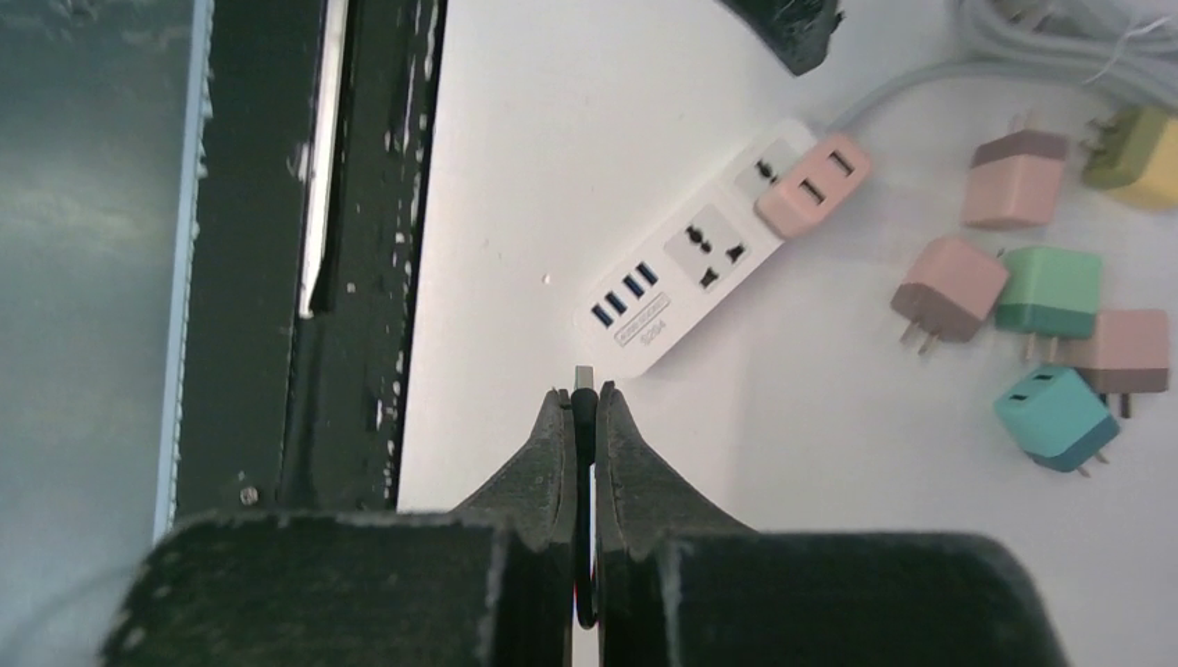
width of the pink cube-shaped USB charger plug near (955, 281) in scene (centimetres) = 4.4
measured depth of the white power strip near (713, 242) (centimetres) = 30.7
